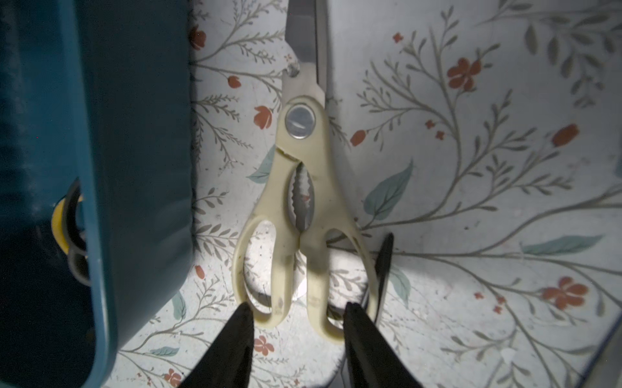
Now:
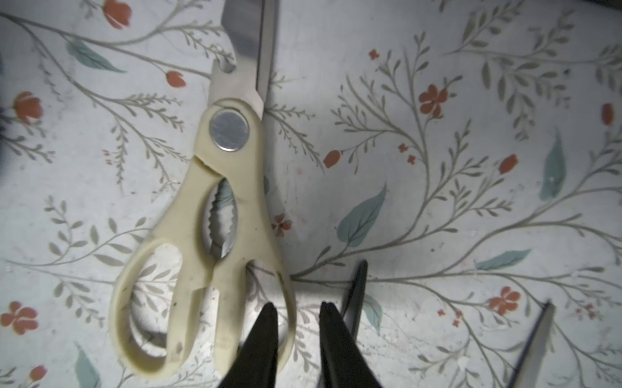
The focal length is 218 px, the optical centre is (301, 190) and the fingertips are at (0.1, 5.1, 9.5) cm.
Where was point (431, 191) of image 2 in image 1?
[464, 167]
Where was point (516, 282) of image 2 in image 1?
[582, 273]
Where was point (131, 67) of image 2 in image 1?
[205, 76]
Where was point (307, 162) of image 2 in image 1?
[336, 142]
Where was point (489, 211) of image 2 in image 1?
[540, 189]
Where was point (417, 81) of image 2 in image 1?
[445, 57]
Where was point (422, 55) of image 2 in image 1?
[450, 30]
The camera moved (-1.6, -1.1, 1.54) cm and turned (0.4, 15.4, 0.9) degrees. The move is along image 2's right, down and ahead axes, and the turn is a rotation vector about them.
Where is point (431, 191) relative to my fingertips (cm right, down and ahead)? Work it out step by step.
Same point in image 1: (464, 167)
Lens distortion: small
With the camera's turn undone = (464, 167) rotated by (-0.4, -15.4, -0.9) degrees = (386, 170)
Parallax in x = 386 − 431 = -45 px
Pixels from centre = 386 − 301 = 85 px
Depth = (focal length × move right − pixels from centre × move ahead) ÷ parallax = (218 × (-1.6) − 85 × 1.54) ÷ (-45) = (-348.8 − 130.9) ÷ (-45) = -479.7 ÷ (-45) = 10.7 cm
Right of the camera = (x − centre x) × depth ÷ focal length = (431 − 301) × 10.7 ÷ 218 = 6.4 cm
Down from the camera = (y − centre y) × depth ÷ focal length = (191 − 190) × 10.7 ÷ 218 = 0.0 cm
From the fingertips = (right, down, depth) − fingertips = (6.4, 0.0, 10.7) − (0.1, 5.1, 9.5) = (6.3, -5.1, 1.2) cm
Is that point where the fingertips would close? no
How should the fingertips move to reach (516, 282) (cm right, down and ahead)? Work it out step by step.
Same point in image 1: (582, 273)
Lens distortion: small
With the camera's turn undone = (582, 273) rotated by (-0.4, -15.4, -0.9) degrees = (465, 252)
Parallax in x = 465 − 516 = -51 px
Pixels from centre = 465 − 301 = 164 px
Depth = (focal length × move right − pixels from centre × move ahead) ÷ parallax = (218 × (-1.6) − 164 × 1.54) ÷ (-51) = (-348.8 − 252.56) ÷ (-51) = -601.36 ÷ (-51) = 11.8 cm
Right of the camera ≈ 11.7 cm
Down from the camera ≈ 4.7 cm
From the fingertips = (right, down, depth) − fingertips = (11.7, 4.7, 11.8) − (0.1, 5.1, 9.5) = (11.6, -0.4, 2.3) cm
Is that point where the fingertips would close? no
